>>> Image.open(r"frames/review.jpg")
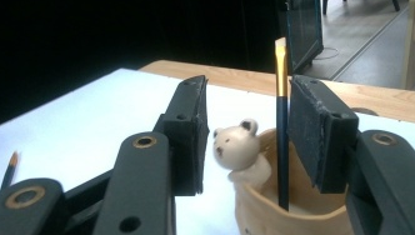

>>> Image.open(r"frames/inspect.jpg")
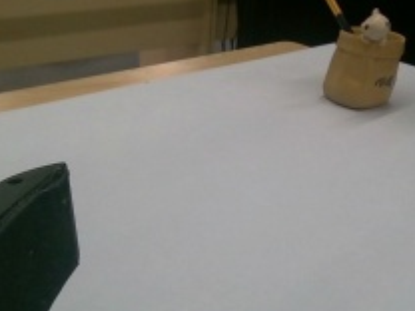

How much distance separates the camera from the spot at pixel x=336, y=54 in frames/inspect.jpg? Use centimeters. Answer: I'd say 47.9 cm.
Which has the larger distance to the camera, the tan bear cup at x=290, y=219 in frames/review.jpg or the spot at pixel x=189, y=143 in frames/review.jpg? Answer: Farther: the tan bear cup at x=290, y=219 in frames/review.jpg
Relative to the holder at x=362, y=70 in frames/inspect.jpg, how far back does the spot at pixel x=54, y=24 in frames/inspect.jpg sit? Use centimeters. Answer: 116.1 cm more distance.
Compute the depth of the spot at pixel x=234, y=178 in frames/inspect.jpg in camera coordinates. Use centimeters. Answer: About 33.7 cm.
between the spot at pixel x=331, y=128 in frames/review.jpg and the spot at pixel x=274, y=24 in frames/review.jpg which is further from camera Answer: I think the spot at pixel x=274, y=24 in frames/review.jpg.
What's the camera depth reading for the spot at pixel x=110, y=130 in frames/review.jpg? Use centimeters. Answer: 41.9 cm or so.
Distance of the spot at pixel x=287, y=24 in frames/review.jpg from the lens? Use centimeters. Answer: It's roughly 154.5 cm from the lens.
